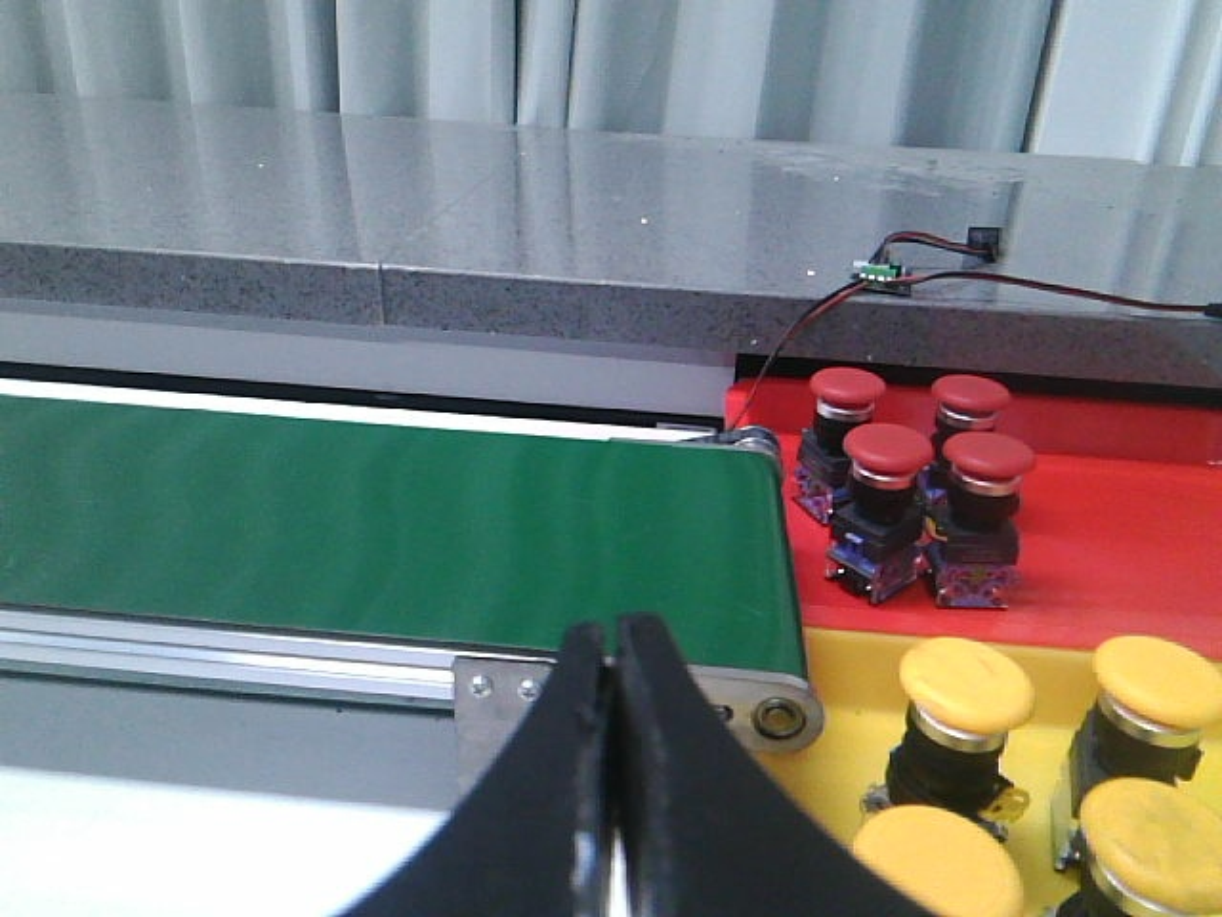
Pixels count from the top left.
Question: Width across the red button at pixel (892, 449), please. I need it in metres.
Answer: 0.037 m

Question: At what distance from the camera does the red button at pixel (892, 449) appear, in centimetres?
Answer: 40.8 cm

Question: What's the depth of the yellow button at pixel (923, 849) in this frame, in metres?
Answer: 0.231 m

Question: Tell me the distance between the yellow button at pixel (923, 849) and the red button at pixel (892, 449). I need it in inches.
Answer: 8.1 in

